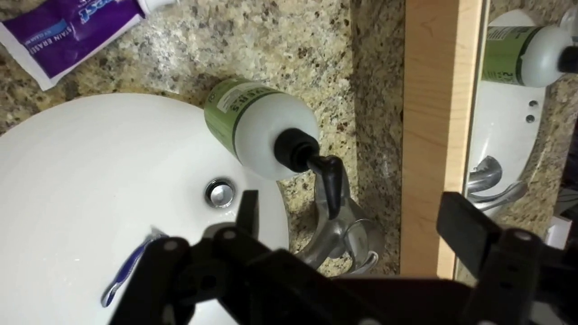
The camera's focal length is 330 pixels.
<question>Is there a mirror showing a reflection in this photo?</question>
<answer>Yes, a wood-framed mirror on the right reflects part of the counter.</answer>
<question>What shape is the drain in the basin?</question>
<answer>Round</answer>
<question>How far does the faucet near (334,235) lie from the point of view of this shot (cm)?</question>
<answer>Depth: 38.9cm.</answer>
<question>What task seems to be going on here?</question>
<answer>The gripper seems to be handling or reaching for items around a bathroom sink, perhaps to tidy them.</answer>
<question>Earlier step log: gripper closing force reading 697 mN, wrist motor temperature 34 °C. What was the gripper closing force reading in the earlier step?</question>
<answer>697 mN</answer>
